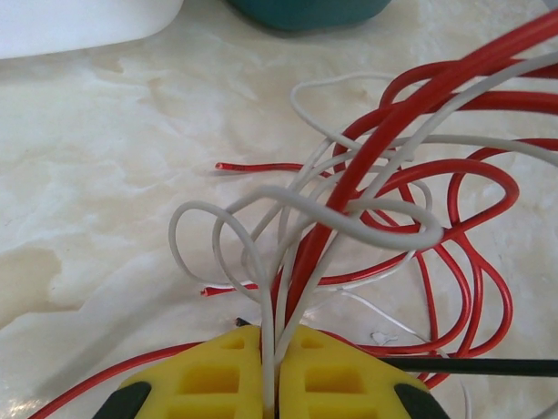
Of pixel (488, 316) and pixel (4, 11), the one farther from the camera is pixel (488, 316).
The distance between the lens and pixel (474, 391) is 19 centimeters.
Going straight from pixel (147, 270) to pixel (474, 391) covers 18 centimeters.
Pixel (4, 11) lies at a distance from pixel (489, 236) of about 28 centimeters.
Comparing how far pixel (147, 270) and pixel (489, 236) are from the camera, the farther is pixel (489, 236).
Pixel (225, 358) and pixel (488, 316) are 20 centimeters apart.
Seen from the camera, pixel (225, 358) lies at a depth of 7 centimeters.
The z-distance from the camera to pixel (492, 199) is 26 centimeters.
